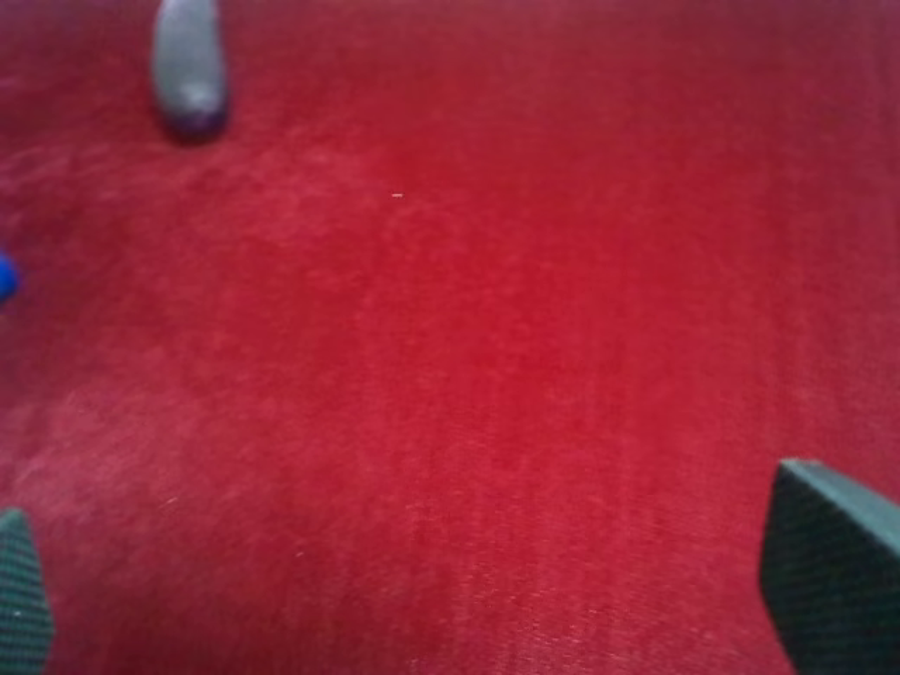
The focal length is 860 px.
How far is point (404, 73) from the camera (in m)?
0.54
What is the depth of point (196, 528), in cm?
38.7
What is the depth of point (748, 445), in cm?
39.1
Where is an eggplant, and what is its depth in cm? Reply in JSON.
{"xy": [187, 63], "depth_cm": 51.0}
